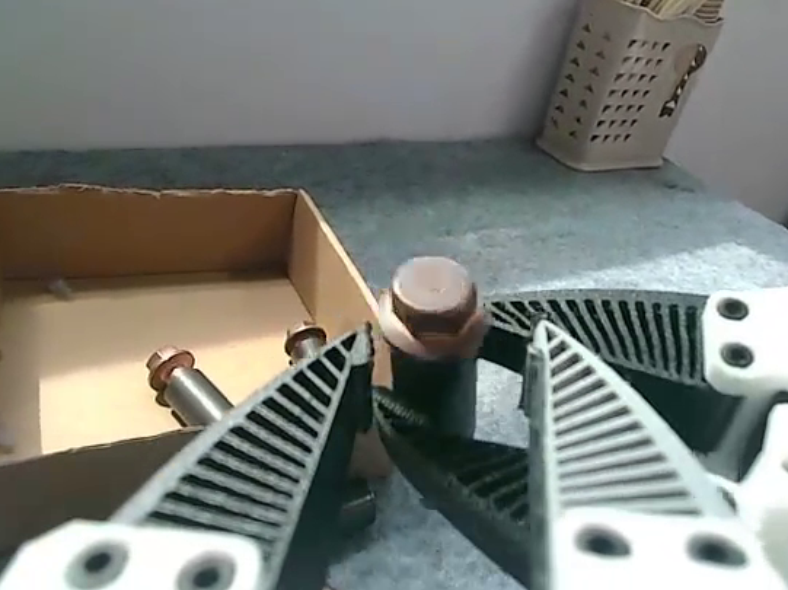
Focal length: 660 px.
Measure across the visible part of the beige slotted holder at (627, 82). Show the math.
Physical size ≈ 12.3 cm
Opposite edges: (565, 53), (690, 93)
Apparent size = √((690 - 565)² + (93 - 53)²) = 131 px
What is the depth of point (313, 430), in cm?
9.5
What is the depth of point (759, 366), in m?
0.11
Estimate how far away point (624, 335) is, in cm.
13.4
